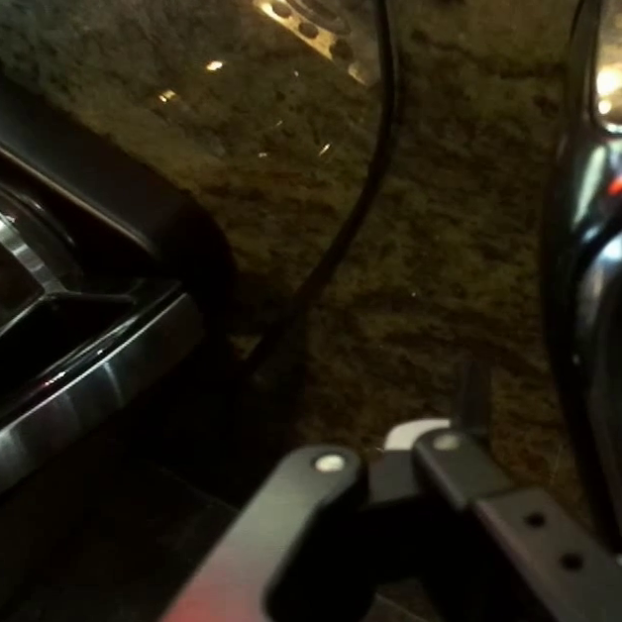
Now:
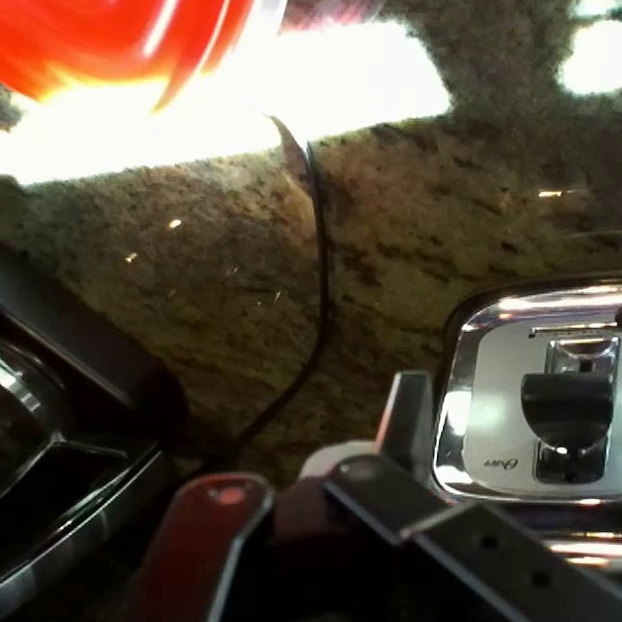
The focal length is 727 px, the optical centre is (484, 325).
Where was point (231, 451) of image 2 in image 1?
[295, 313]
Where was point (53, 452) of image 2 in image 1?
[45, 305]
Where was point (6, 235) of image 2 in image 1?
out of view
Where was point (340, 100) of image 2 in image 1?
out of view
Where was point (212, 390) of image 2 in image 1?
[259, 229]
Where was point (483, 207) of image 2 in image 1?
out of view
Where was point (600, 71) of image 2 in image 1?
out of view
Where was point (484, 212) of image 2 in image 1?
out of view
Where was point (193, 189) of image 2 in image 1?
out of view
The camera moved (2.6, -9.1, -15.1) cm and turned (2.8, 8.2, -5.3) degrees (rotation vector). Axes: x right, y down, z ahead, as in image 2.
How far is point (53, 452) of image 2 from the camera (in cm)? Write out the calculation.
Same point in image 1: (45, 305)
Lens distortion: small
Without the rotation = (45, 305) rotated by (-2.8, -8.2, 5.3) degrees = (-108, 290)
Parallax in y = 290 - 452 = -162 px
Pixels from centre = 290 - 325 = -35 px
Depth = (focal length * move down - pixels from centre * move ahead) / parallax = (727 * (-9.1) - (-35) * (-15.1)) / (-162) = (-6615.7 - 528.5) / (-162) = -7144.2 / (-162) = 44.1 cm
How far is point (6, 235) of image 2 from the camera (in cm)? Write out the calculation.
Same point in image 1: out of view, so can't triangulate
Depth: about 47.8 cm
